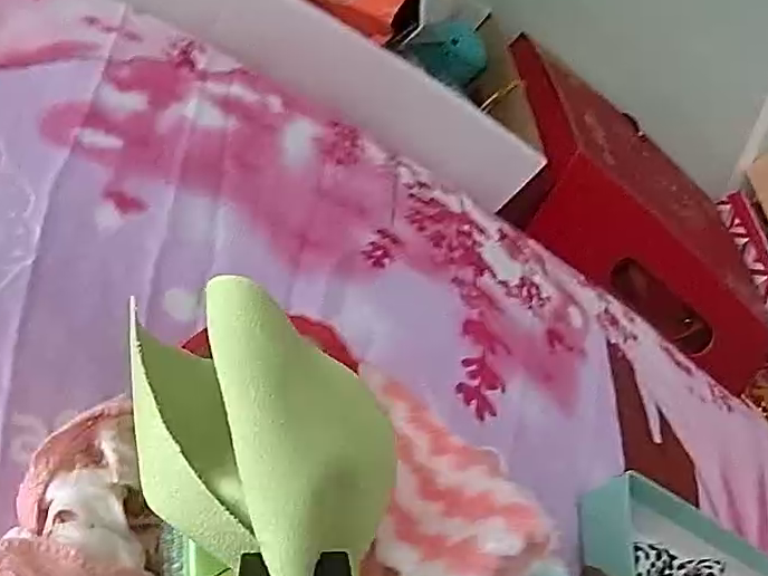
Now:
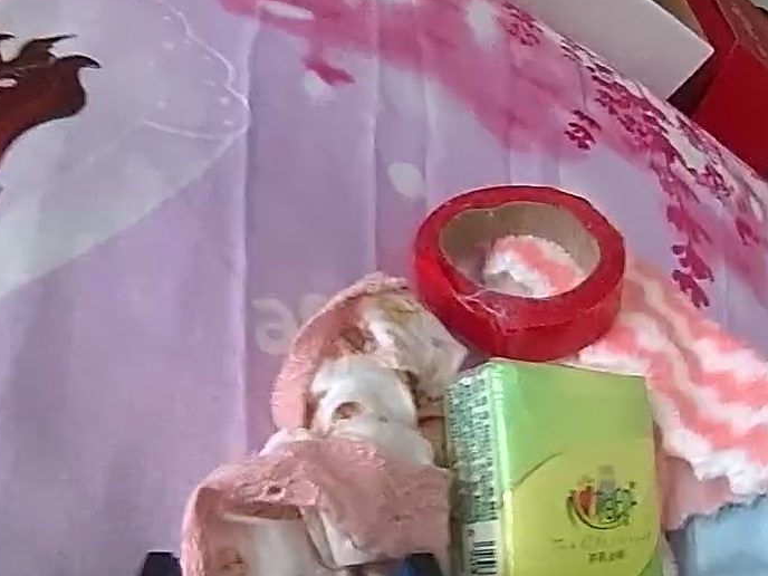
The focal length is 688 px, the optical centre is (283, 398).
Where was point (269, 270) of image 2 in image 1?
[31, 390]
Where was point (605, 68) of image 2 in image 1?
[426, 184]
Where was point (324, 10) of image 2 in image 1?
[135, 138]
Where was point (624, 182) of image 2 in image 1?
[418, 299]
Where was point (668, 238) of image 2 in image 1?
[458, 351]
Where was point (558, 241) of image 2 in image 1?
hidden
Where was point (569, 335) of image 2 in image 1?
hidden
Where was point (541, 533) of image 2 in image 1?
out of view
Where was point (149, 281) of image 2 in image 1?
out of view
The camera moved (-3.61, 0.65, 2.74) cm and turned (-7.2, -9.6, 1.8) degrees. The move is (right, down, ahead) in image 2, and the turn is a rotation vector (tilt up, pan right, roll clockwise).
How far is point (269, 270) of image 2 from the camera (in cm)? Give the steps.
Same point in image 1: (31, 390)
Lens distortion: too large to triangulate
Estimated depth ≈ 16.3 cm
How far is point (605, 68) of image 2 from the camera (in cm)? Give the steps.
Same point in image 1: (426, 184)
Lens distortion: too large to triangulate
Estimated depth ≈ 30.8 cm
